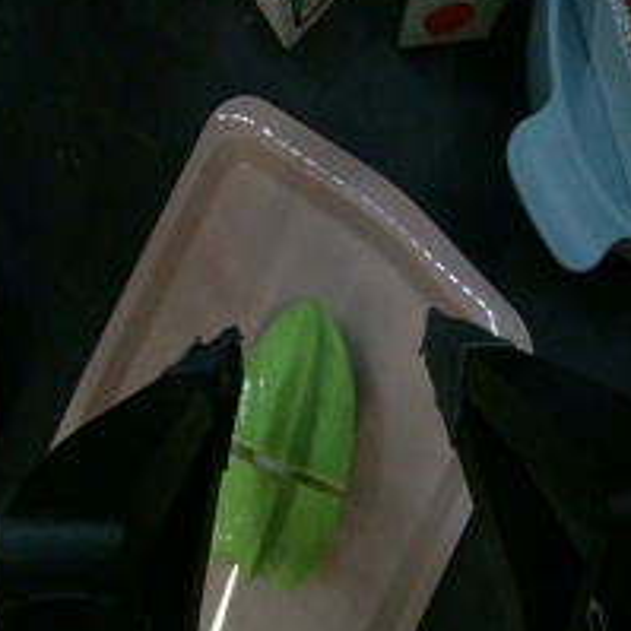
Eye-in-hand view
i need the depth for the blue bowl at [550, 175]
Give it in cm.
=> Roughly 15.8cm.
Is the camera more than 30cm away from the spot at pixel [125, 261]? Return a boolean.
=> False
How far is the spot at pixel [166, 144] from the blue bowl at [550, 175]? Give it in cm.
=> Roughly 16.2cm.
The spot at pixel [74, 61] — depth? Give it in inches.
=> Roughly 9.1in.
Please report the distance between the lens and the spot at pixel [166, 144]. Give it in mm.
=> Roughly 227mm.
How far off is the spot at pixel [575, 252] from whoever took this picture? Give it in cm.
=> Roughly 15.8cm.
